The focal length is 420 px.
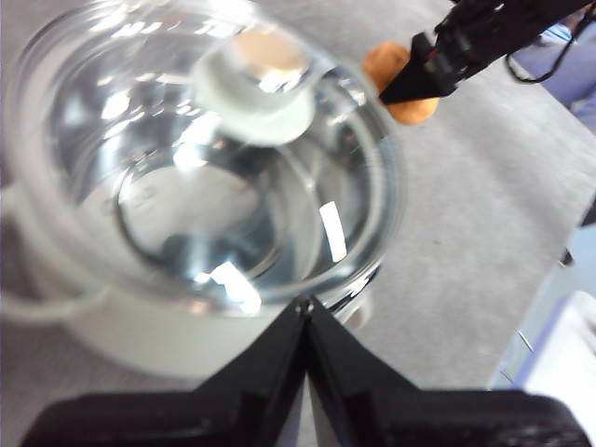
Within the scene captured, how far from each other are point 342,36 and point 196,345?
0.53 m

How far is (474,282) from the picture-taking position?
0.47 meters

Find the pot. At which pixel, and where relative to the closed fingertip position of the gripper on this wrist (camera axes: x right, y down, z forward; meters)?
[140, 336], offset (-0.090, 0.034, 0.098)

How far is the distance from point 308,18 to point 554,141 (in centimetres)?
44.4

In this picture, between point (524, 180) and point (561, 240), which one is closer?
point (561, 240)

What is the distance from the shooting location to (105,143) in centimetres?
30.2

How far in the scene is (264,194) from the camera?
383 millimetres

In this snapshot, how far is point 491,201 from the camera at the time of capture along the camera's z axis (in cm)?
55.2

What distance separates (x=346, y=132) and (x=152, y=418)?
0.30 metres

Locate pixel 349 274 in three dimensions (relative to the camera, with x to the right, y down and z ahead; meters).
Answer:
(0.027, 0.031, 0.256)

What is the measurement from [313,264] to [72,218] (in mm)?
181

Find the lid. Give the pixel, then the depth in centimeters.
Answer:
(205, 168), 37.7 centimeters

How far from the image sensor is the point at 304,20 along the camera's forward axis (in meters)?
0.60

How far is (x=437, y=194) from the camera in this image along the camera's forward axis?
520mm

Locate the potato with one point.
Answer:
[386,61]

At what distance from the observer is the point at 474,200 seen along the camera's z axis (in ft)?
1.77

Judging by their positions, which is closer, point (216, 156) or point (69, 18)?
point (69, 18)

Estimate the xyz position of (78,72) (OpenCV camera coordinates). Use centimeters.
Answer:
(-13.9, -9.4, 26.2)

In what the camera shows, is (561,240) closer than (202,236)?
No

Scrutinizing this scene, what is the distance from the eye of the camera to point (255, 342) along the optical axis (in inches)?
3.85
